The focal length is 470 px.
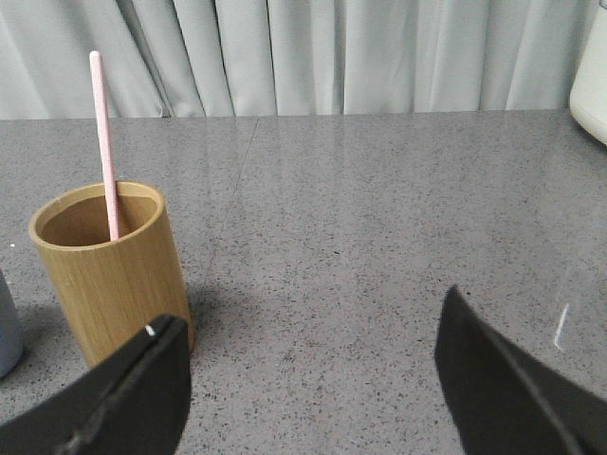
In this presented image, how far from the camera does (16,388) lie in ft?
1.138

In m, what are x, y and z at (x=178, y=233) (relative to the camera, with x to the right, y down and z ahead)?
(-0.131, 0.018, 0.504)

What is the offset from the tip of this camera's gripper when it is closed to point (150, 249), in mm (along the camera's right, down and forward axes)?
(-96, -11, 174)

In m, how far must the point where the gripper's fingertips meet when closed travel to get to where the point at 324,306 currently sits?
0.290

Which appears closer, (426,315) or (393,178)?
(426,315)

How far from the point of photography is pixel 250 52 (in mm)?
712

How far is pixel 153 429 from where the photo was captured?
3.68 inches

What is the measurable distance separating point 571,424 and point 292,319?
33.4 cm

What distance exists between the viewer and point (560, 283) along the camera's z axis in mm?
415

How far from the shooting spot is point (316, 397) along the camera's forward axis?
330 millimetres

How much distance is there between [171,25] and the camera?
2.284ft

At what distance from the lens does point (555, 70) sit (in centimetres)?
70.5

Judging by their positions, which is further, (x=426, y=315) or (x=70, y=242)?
(x=426, y=315)

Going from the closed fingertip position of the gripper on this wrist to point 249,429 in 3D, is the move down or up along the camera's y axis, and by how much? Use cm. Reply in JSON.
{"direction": "down", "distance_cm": 11.0}

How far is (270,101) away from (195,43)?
0.466 ft

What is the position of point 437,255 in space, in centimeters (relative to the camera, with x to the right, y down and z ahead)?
(13.3, 3.8, 45.5)

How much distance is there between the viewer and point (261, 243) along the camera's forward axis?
0.483 metres

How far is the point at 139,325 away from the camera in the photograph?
0.310m

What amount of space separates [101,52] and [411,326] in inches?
25.29

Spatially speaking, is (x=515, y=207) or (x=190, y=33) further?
(x=190, y=33)

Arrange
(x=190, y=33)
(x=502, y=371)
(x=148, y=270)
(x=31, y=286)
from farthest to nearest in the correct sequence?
(x=190, y=33) > (x=31, y=286) > (x=148, y=270) > (x=502, y=371)

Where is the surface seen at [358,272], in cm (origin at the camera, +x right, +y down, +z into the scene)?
(5.4, 5.3, 43.8)

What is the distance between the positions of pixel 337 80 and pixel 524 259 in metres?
0.421

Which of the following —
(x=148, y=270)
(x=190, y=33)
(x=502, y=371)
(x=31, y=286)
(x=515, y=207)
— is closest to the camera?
(x=502, y=371)

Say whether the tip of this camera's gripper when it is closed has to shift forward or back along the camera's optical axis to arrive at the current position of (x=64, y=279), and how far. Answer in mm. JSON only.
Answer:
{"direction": "forward", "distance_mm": 166}

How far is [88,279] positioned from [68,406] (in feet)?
0.737

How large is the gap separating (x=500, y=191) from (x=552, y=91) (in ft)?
0.943
